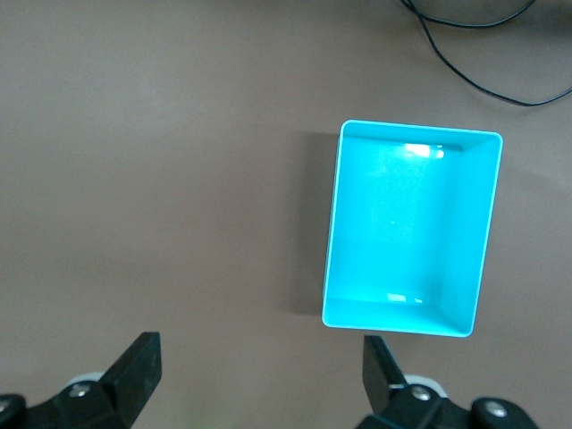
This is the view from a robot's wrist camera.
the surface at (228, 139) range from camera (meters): 0.612
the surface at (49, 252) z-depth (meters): 0.641
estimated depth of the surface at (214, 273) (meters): 0.643
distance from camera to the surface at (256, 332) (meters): 0.656
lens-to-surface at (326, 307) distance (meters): 0.617
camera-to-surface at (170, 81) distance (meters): 0.600
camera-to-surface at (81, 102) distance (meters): 0.606
